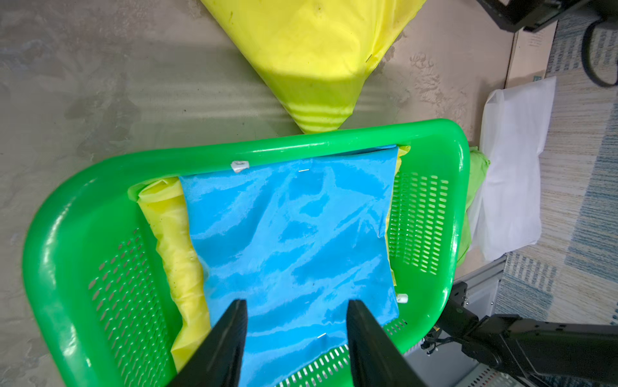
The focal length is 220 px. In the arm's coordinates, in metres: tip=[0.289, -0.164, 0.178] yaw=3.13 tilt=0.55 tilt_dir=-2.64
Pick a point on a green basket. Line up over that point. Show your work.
Green basket: at (97, 289)
Spot straight below the gripper: (244, 225)
Gap right in the picture ≈ -0.095 m
Gap up in the picture ≈ -0.013 m
Picture right, in the arm's axes = (cos(yaw), sin(yaw)) = (cos(3.13), sin(3.13)) = (-1.000, 0.012)
Picture up, in the arm's axes = (-sin(yaw), cos(yaw)) = (-0.012, -1.000)
Move = gap right * picture right + gap up * picture up = -0.095 * (-1.000, 0.012) + (-0.013) * (-0.012, -1.000) = (0.095, 0.012) m
Target = tip + move = (0.289, -0.164) + (0.095, 0.012) = (0.384, -0.152) m
Length of the move = sqrt(0.095^2 + 0.012^2) = 0.096 m
Lined up before the move (within 0.02 m)? 0.096 >= 0.02, so no
